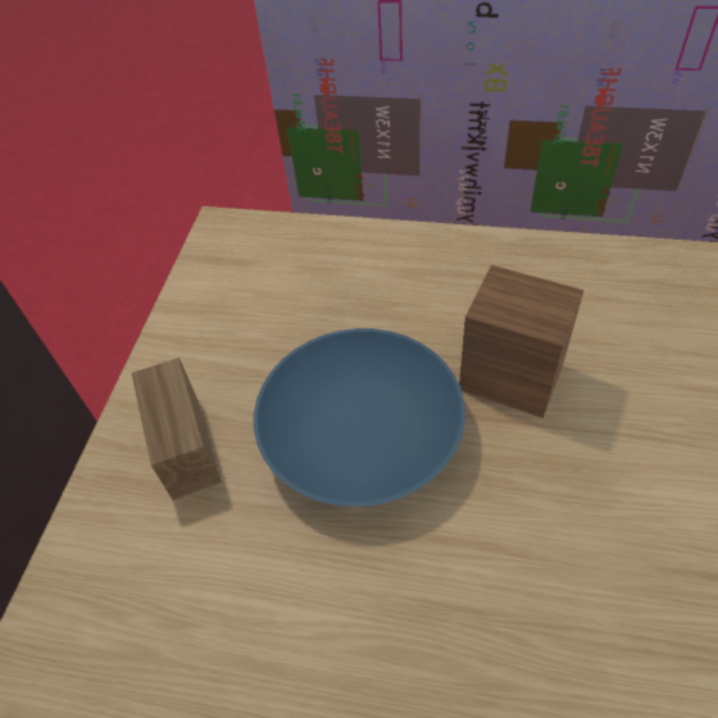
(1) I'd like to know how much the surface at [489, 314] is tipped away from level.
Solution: 0 deg
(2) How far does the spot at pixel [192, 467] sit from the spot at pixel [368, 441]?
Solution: 12.3 centimeters
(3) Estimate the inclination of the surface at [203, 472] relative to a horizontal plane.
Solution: 90 deg
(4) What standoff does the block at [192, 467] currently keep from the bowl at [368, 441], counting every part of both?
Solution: 3.2 centimeters
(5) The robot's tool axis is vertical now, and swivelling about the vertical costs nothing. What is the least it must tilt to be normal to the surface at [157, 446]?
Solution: 0 deg
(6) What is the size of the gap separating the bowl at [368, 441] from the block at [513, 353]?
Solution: 0.8 centimeters
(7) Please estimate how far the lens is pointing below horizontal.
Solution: 52 deg
